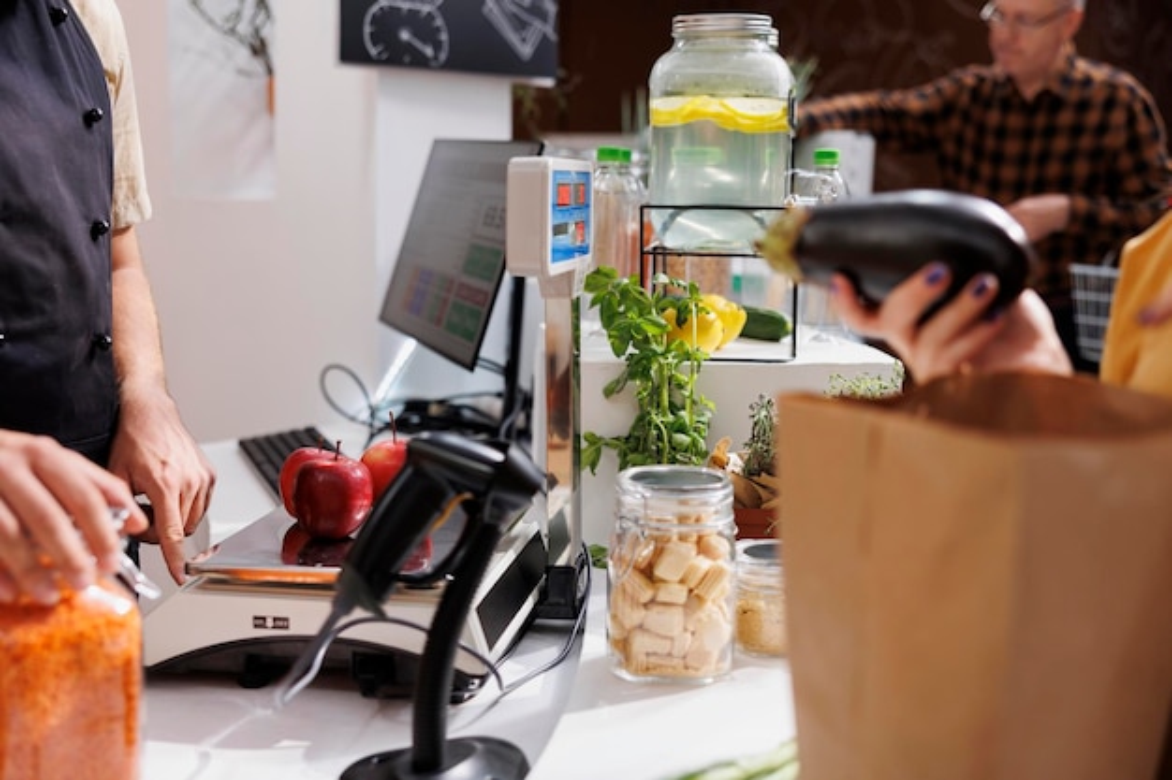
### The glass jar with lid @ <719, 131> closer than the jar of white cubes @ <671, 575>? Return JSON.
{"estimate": false}

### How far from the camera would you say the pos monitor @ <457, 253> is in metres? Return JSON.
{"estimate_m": 2.60}

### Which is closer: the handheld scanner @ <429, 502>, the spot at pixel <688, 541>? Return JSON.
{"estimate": "handheld scanner @ <429, 502>"}

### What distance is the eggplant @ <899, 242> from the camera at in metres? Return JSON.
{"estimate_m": 1.21}

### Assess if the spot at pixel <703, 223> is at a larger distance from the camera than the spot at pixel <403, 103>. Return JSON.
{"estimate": false}

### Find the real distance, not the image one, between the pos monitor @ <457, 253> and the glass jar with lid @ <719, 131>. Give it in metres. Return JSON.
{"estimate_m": 0.65}

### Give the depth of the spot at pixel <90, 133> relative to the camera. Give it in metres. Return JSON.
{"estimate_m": 1.97}

